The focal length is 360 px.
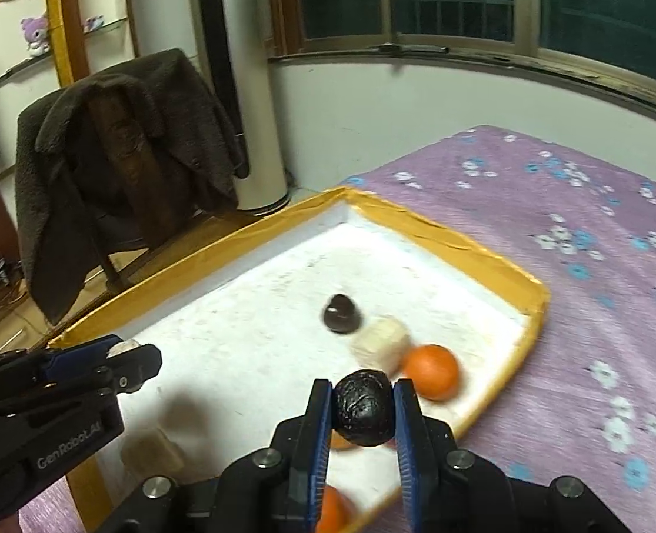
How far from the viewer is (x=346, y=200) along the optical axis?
1.110 feet

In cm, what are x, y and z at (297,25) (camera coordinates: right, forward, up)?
(-18.7, 161.7, 129.0)

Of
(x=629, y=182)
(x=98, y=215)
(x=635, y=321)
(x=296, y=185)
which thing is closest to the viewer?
(x=635, y=321)

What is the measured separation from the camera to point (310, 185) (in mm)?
2092

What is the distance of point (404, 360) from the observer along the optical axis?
21.0cm

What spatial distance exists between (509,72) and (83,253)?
1.384m

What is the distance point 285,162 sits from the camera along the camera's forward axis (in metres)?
2.157

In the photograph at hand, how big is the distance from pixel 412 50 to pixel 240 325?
134.8 centimetres

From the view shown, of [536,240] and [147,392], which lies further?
[536,240]

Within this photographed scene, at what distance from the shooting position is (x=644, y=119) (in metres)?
0.732

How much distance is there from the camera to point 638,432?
14.6cm

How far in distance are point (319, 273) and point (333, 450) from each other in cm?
15.1

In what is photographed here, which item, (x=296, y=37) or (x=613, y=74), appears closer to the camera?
(x=613, y=74)

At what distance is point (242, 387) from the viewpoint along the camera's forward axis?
217 mm

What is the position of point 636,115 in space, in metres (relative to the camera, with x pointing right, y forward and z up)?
(0.937, 0.747, 0.509)

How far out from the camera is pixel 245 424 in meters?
0.196

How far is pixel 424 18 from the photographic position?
1303mm

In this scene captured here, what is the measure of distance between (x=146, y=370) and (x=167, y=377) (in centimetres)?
5.4

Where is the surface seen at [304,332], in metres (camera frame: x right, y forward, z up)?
(-0.017, 0.250, -0.046)

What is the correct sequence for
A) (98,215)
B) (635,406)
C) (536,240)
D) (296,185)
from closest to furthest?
(635,406)
(536,240)
(98,215)
(296,185)

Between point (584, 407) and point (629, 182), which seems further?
point (629, 182)

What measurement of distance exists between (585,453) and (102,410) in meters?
0.244

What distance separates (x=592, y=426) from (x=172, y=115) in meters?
0.983
